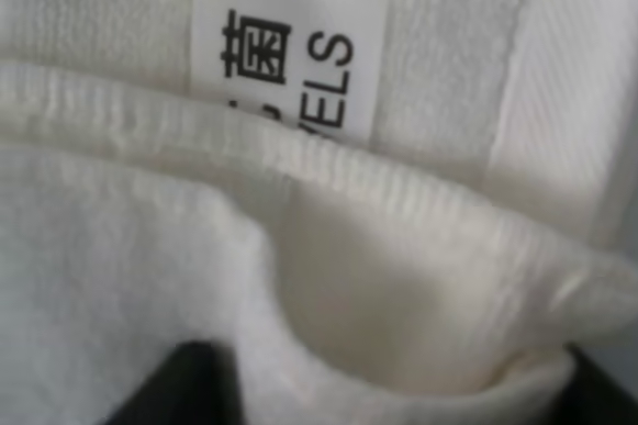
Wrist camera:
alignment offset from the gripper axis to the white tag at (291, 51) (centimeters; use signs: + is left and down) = [1, -5]
